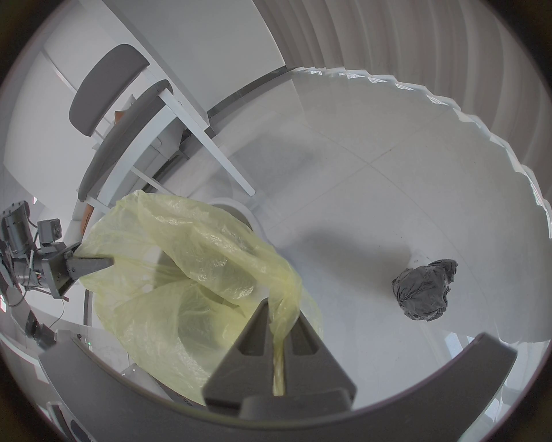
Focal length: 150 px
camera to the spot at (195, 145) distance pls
119.7 cm
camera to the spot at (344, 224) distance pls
36.5 cm
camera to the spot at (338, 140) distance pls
50.4 cm
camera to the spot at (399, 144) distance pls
38.9 cm
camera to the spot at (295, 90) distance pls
93.4 cm
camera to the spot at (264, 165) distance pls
60.3 cm
